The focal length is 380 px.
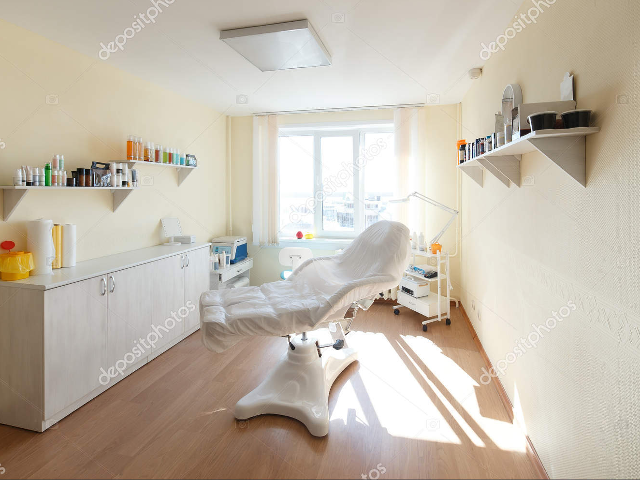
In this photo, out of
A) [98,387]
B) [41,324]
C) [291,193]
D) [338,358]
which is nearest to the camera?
[41,324]

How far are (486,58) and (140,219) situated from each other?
3.40m

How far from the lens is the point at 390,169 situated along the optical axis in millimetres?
5115

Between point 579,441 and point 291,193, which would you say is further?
point 291,193

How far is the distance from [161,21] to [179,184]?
203 cm

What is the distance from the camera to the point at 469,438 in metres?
2.21

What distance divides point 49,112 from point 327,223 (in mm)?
3490

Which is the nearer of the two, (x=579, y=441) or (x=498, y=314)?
(x=579, y=441)

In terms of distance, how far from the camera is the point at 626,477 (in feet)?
3.99

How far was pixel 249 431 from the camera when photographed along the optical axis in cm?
224

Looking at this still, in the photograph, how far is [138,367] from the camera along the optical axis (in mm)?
3002

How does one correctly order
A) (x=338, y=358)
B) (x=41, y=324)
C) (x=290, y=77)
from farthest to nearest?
(x=290, y=77) → (x=338, y=358) → (x=41, y=324)

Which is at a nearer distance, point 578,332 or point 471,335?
point 578,332

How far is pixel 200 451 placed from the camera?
2.03 m

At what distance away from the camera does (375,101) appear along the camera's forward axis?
4.64 m

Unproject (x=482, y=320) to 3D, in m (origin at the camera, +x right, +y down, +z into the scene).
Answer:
(1.47, 0.73, 3.52)

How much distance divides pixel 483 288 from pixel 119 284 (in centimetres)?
305

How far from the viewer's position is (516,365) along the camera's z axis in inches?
95.4

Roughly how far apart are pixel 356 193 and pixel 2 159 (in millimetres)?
3851

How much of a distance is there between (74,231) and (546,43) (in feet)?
10.2

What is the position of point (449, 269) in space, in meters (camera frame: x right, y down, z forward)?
(1.60, 0.37, 4.79)

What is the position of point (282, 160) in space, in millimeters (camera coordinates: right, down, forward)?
(-541, -1132, 5370)

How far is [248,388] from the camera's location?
274 centimetres
